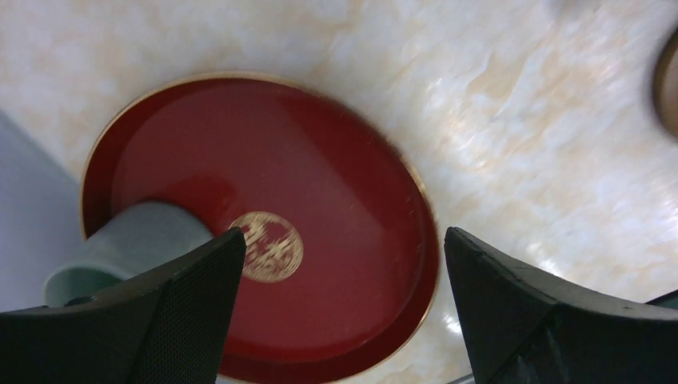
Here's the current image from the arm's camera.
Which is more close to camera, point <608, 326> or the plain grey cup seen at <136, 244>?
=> Point <608, 326>.
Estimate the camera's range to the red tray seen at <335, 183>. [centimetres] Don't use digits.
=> Twenty-eight centimetres.
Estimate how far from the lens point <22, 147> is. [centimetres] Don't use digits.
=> Twenty-nine centimetres.
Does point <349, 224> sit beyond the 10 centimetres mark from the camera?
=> Yep.
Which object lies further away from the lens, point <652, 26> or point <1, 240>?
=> Point <1, 240>.
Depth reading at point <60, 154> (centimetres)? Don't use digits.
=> Twenty-nine centimetres.
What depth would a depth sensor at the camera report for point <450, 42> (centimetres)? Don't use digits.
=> Twenty-three centimetres.
